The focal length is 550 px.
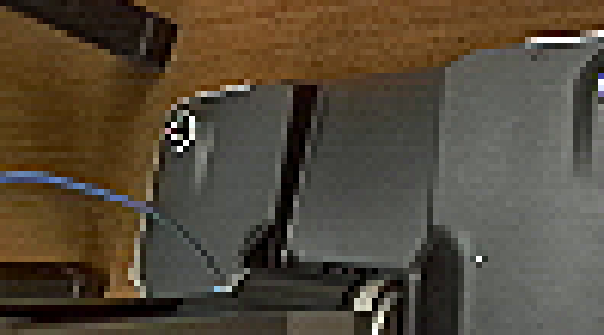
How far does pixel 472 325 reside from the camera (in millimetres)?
477

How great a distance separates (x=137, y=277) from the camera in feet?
2.434

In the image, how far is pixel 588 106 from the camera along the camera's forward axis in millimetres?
479

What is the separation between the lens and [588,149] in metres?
0.471

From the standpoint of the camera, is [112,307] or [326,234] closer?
[112,307]

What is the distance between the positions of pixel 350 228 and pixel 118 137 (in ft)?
2.183

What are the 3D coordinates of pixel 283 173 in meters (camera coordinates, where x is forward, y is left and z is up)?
(0.661, 0.021, -0.008)

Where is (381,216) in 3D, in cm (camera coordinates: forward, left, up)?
(60.3, -8.8, -5.4)

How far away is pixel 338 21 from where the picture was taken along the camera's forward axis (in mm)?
875

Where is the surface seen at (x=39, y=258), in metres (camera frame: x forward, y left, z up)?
(1.276, 0.601, -0.212)

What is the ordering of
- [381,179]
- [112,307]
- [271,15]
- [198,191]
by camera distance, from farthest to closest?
[271,15] → [198,191] → [381,179] → [112,307]

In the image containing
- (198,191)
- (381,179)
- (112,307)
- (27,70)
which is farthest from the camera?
(27,70)

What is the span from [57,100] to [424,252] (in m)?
1.013

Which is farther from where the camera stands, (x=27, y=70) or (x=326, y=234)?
(x=27, y=70)

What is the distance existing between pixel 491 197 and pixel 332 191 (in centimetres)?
20.5

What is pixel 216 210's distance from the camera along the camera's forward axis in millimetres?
700

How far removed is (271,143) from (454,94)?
0.232 meters

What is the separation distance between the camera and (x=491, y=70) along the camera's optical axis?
53.9 centimetres

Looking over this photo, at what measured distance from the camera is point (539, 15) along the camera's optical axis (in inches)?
27.88

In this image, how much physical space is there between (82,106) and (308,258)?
76.4cm

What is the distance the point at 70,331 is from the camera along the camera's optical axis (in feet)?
0.797

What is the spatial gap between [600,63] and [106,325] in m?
0.450

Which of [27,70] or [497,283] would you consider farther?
[27,70]
